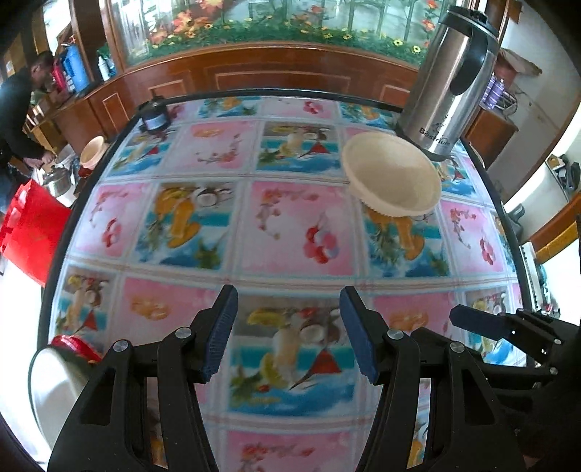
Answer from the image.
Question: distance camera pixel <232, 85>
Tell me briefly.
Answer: It's roughly 92.0 centimetres from the lens.

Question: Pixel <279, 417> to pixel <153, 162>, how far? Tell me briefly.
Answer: roughly 39.4 centimetres

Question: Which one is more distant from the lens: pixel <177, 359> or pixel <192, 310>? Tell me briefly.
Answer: It's pixel <192, 310>.

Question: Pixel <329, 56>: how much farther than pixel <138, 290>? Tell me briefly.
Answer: Looks like 55.8 centimetres.

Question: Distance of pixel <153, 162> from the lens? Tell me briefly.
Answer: I'd say 30.8 centimetres.

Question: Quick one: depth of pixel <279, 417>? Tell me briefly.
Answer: Estimated at 16.2 centimetres.

